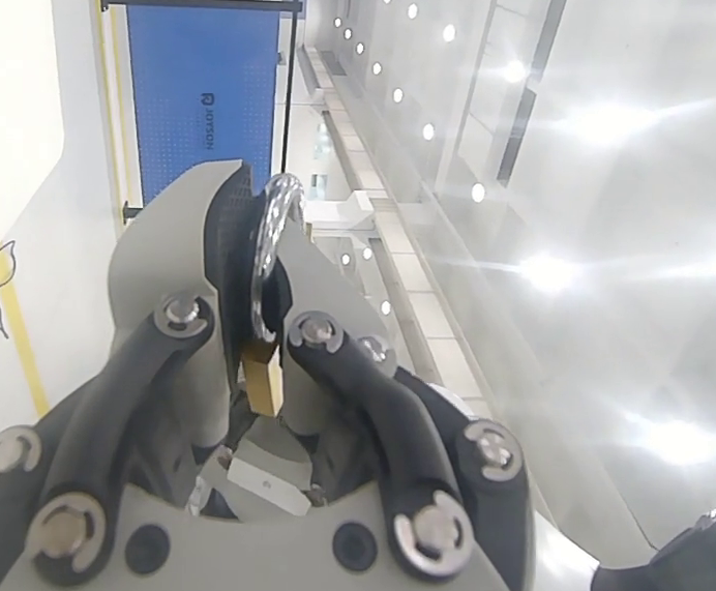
how far away is the spot at (15, 273) from the camera in this shot
Give it in m.
=> 1.72 meters
I'd like the distance from the camera to the spot at (511, 9). Give it in m.
=> 5.88 meters
what is distance between the spot at (687, 254) and the spot at (632, 545)
Give it in m.
=> 2.67 meters
